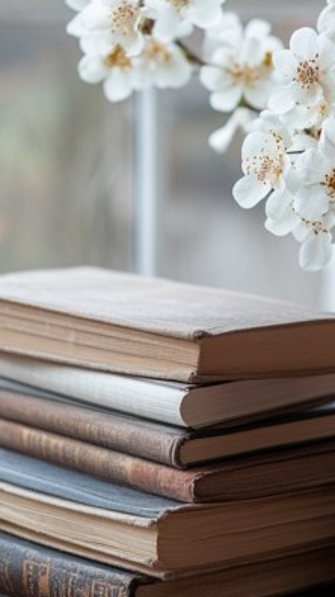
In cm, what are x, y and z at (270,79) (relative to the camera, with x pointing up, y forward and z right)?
(17, 116, 8)

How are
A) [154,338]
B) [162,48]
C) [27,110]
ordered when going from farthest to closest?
[27,110]
[162,48]
[154,338]

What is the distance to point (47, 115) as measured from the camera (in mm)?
1397

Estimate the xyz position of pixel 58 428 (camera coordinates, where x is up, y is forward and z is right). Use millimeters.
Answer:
(-90, 1059, -76)

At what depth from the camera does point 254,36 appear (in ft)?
3.84

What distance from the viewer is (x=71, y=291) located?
1.12m

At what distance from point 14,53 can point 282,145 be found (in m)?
0.44

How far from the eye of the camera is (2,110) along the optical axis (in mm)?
1368

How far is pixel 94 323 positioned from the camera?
3.33 ft

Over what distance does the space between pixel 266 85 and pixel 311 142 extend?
0.18 metres

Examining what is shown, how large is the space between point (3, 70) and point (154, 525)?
57cm

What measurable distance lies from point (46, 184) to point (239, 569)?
1.74 ft

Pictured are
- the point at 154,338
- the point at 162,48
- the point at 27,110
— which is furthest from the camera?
the point at 27,110

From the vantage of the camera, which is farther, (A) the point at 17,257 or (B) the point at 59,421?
(A) the point at 17,257

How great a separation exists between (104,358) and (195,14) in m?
0.26

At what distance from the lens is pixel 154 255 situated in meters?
1.44

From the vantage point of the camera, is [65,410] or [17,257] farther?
[17,257]

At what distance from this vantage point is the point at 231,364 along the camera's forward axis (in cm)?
96

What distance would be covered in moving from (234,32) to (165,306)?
24 centimetres

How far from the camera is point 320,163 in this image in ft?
3.15

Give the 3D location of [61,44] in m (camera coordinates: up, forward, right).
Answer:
(0.24, 1.39, -0.10)

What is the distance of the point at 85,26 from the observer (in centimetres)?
108
